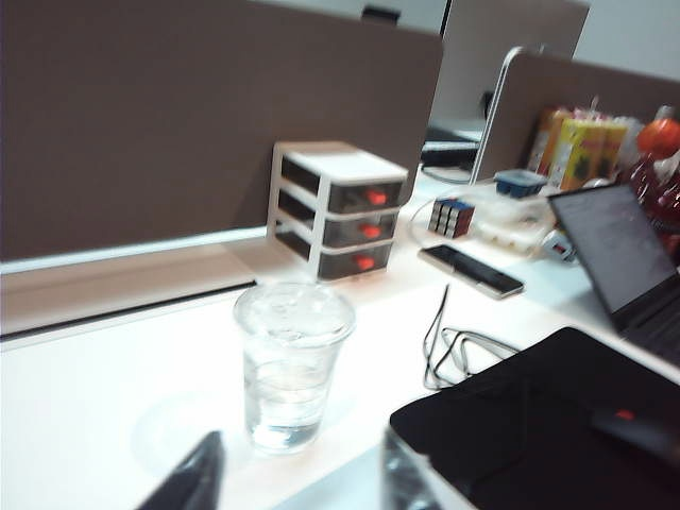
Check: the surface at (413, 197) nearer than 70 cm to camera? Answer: no
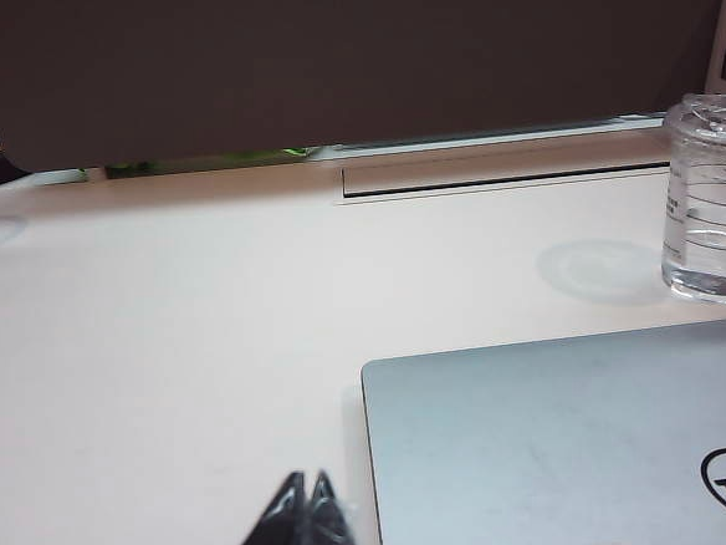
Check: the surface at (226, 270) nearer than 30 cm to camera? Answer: no
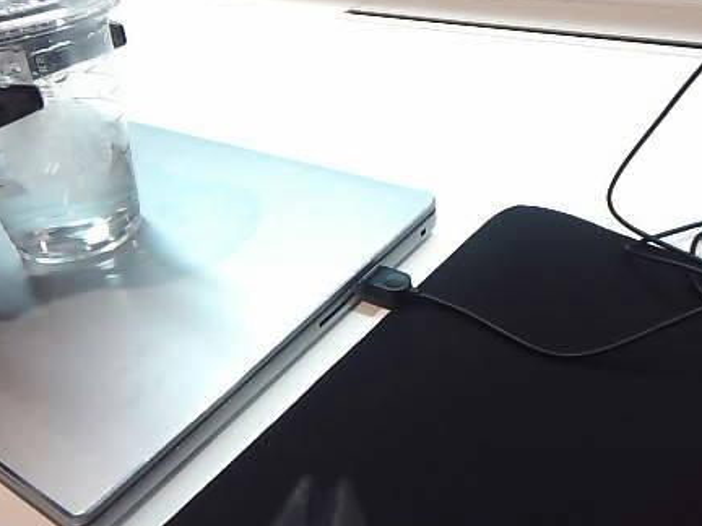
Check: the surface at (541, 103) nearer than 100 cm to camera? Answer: yes
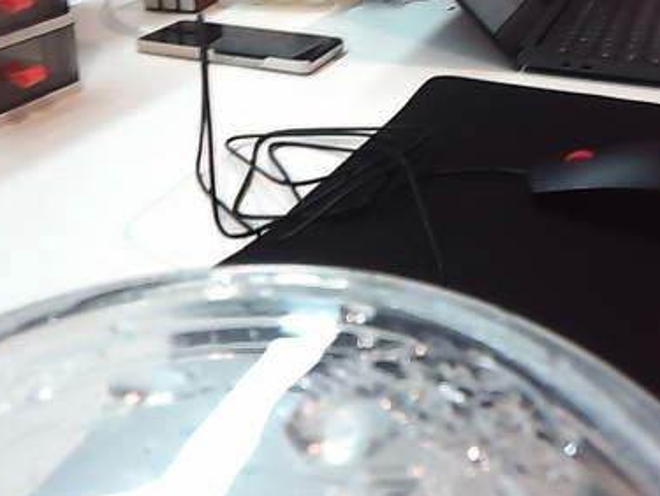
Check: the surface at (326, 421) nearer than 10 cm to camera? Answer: no
